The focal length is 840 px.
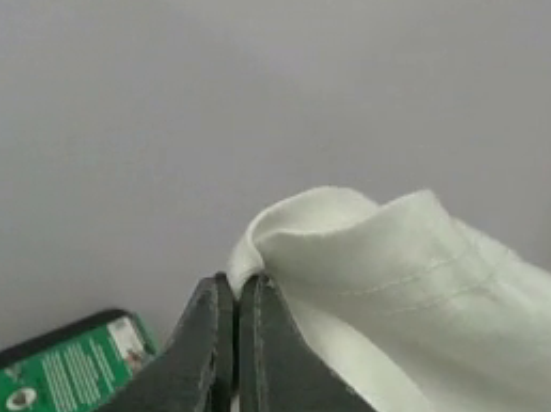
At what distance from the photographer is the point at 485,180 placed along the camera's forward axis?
0.942m

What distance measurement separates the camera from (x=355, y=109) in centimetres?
87.7

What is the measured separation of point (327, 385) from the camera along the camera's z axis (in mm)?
96

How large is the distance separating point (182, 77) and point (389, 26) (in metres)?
0.214

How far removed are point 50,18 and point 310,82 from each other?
0.264m

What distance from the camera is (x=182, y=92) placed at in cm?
83.7

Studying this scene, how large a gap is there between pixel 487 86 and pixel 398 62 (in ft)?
0.342

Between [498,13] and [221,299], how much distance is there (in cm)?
78.9

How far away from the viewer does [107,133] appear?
33.18 inches

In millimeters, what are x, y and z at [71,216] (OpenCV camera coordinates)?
(-216, 11, 878)

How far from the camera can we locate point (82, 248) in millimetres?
898

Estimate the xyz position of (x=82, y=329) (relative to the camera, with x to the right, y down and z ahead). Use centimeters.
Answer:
(-20.5, 13.0, 88.2)

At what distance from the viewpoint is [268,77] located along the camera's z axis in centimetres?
84.4

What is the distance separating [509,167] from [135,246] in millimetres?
422

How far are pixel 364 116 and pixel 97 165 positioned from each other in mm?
282

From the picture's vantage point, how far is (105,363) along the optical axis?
810mm

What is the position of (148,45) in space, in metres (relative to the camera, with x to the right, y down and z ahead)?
(-0.124, -0.156, 0.808)

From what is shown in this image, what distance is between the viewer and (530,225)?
3.211 feet
